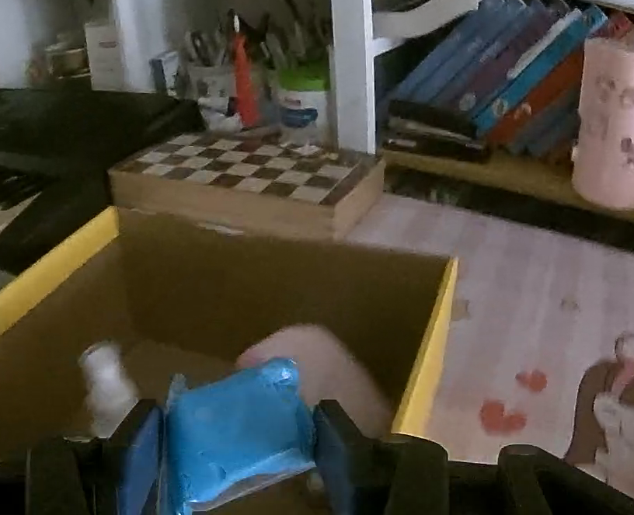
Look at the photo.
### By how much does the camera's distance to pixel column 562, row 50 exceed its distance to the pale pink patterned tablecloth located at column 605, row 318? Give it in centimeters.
11.5

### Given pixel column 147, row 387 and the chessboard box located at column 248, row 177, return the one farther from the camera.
chessboard box located at column 248, row 177

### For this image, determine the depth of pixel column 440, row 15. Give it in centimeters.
58.7

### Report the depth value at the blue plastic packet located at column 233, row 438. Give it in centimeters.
12.6

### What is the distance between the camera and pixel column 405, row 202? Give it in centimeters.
64.7

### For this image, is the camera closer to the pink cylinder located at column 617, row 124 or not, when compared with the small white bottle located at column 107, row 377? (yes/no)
no

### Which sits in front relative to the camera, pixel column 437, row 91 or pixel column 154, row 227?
pixel column 154, row 227

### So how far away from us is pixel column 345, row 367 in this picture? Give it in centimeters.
32.2

